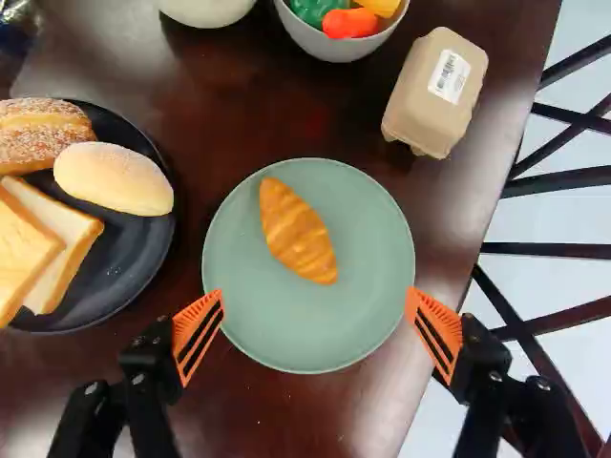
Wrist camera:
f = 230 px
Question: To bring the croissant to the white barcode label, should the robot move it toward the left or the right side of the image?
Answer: right

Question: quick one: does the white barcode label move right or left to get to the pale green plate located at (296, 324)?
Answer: left

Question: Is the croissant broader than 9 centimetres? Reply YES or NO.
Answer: NO

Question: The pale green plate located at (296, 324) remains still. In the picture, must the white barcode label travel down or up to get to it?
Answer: down

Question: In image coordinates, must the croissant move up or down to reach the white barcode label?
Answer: up

